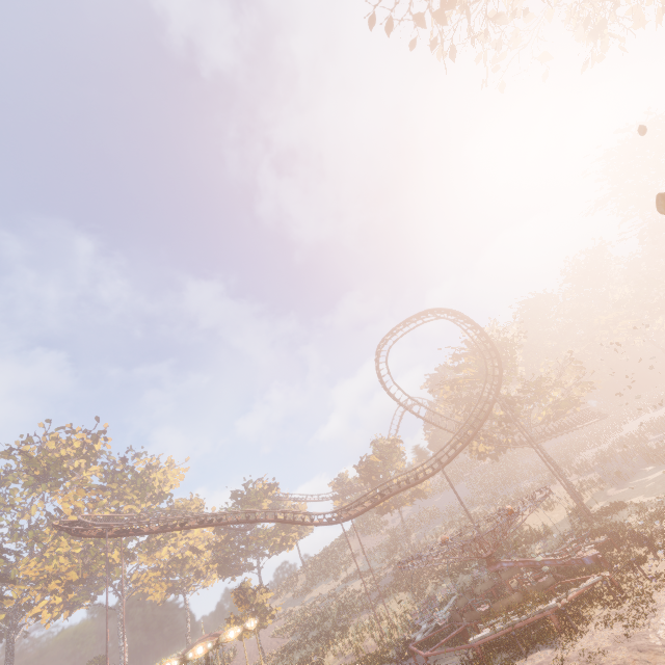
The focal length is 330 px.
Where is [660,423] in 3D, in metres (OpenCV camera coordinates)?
(41.50, 11.51, 42.09)

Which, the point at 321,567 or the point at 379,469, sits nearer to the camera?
the point at 379,469

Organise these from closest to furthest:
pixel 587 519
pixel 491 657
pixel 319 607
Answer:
1. pixel 491 657
2. pixel 587 519
3. pixel 319 607

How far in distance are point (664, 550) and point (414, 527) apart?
49.4 meters

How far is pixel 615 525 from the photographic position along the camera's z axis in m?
21.3

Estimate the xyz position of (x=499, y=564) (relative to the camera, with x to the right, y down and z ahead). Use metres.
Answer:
(9.12, 12.70, 18.19)

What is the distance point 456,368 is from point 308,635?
34.1 meters

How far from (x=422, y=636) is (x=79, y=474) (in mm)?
63785

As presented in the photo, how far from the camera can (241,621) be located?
3612cm

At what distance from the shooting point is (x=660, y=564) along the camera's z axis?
1359 cm

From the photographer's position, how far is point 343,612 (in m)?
38.2

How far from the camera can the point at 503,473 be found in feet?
198

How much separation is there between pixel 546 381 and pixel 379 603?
3018cm

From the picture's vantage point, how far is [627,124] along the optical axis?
177ft

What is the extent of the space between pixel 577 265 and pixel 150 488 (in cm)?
8384

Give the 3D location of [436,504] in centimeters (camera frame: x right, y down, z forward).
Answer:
(2032, 3346, 6469)

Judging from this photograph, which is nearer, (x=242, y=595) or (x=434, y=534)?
(x=242, y=595)

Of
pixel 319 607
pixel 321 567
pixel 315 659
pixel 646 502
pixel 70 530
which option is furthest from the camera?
pixel 321 567

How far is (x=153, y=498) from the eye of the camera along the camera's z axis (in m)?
59.1

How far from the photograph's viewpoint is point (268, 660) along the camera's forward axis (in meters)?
34.8

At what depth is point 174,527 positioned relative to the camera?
32281 mm

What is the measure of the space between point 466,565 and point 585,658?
25091mm

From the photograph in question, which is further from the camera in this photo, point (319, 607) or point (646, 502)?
point (319, 607)
